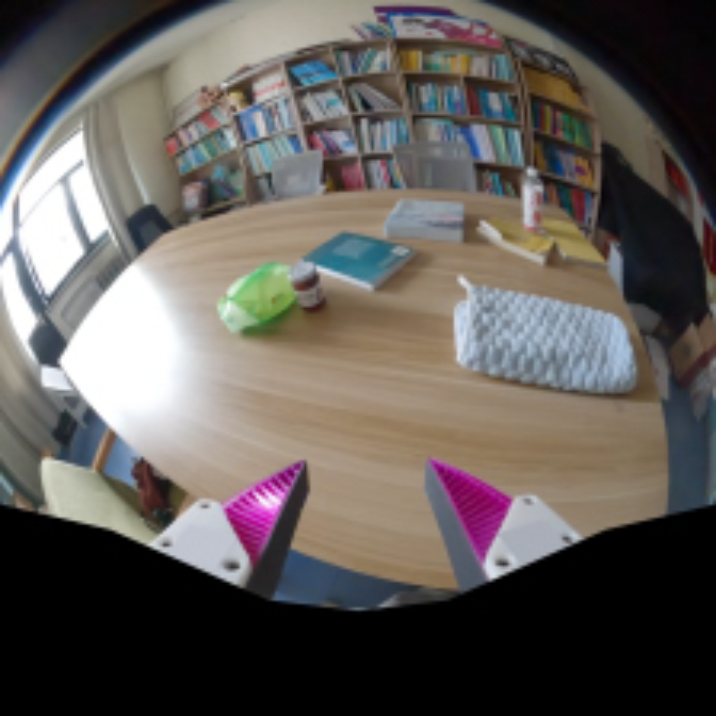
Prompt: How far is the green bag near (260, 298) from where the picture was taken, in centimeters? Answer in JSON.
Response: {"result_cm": 54}

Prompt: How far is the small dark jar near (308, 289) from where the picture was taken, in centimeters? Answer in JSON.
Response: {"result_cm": 52}

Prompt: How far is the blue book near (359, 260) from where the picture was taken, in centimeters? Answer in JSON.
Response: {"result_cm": 64}

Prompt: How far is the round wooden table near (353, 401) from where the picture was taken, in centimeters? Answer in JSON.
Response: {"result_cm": 42}

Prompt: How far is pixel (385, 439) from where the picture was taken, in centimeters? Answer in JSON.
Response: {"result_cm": 37}

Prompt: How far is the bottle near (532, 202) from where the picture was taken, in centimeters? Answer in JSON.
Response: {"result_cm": 56}

